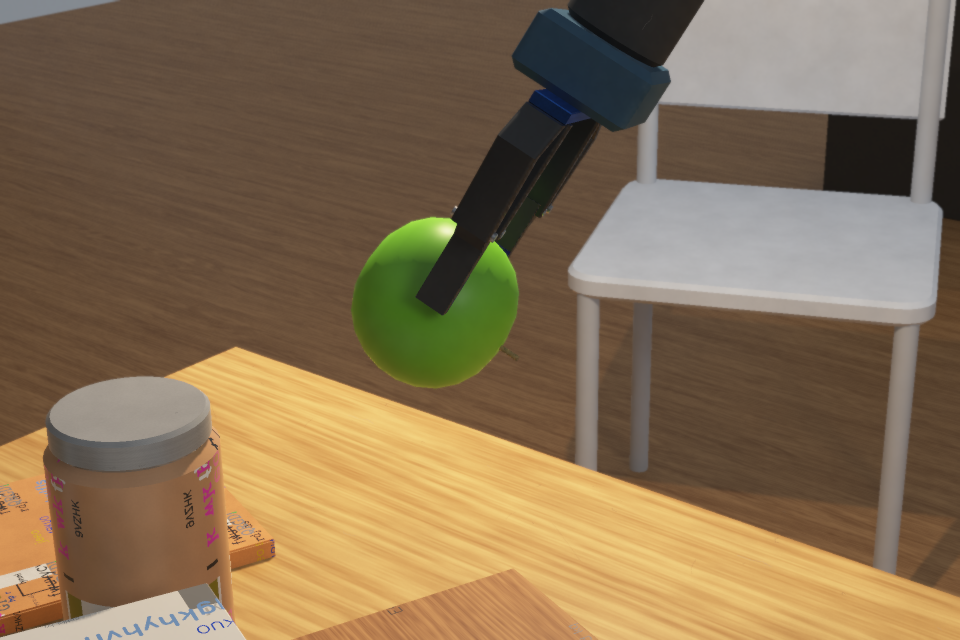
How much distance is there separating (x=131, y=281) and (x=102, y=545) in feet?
8.549

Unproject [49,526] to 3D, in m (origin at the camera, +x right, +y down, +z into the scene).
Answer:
(-0.241, 0.116, 0.900)

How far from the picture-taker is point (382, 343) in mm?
736

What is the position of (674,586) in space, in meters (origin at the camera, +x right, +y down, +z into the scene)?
(0.103, 0.142, 0.853)

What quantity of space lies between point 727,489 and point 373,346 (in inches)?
68.04

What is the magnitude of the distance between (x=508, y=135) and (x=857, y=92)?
62.87 inches

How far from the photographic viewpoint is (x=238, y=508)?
36.08 inches

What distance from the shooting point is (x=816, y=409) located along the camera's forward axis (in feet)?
8.709

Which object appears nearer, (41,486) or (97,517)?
(97,517)

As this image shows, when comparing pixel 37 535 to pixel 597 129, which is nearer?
pixel 597 129

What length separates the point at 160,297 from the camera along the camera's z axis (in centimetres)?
316.8

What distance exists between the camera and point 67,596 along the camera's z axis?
736mm

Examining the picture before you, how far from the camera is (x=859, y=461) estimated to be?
8.136 ft

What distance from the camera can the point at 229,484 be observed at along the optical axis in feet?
3.171

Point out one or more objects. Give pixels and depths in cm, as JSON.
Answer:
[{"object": "jar", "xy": [135, 494], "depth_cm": 70.1}]

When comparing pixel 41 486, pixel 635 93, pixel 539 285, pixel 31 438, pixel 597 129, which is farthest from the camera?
pixel 539 285

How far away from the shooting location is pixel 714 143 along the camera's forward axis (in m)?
4.136

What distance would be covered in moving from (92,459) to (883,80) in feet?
5.447
